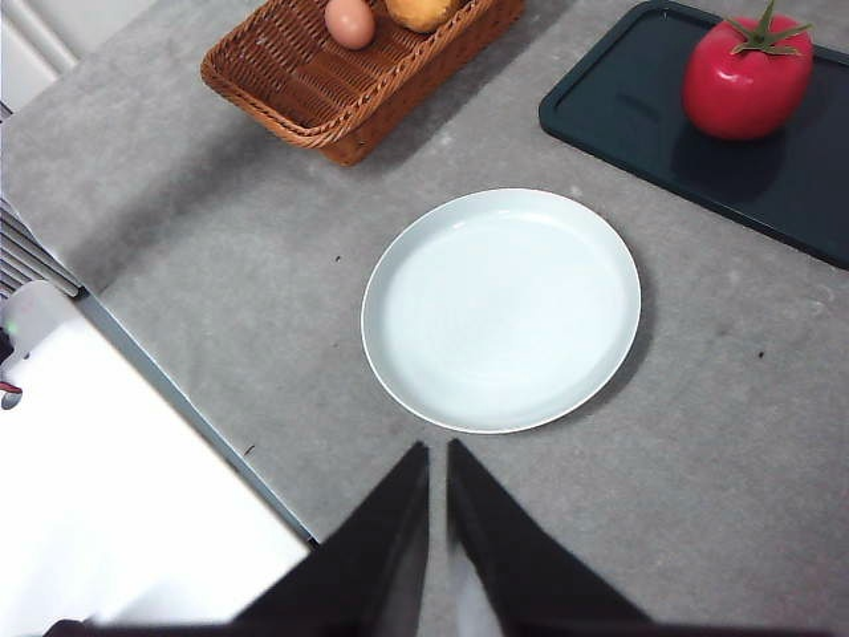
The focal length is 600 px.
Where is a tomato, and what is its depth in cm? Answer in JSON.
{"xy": [747, 73], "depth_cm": 37.2}
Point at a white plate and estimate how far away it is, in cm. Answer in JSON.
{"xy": [499, 319], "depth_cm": 40.5}
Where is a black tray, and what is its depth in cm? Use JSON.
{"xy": [783, 185], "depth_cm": 39.7}
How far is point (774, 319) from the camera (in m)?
0.362
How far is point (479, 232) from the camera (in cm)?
44.2
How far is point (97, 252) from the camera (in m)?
0.543
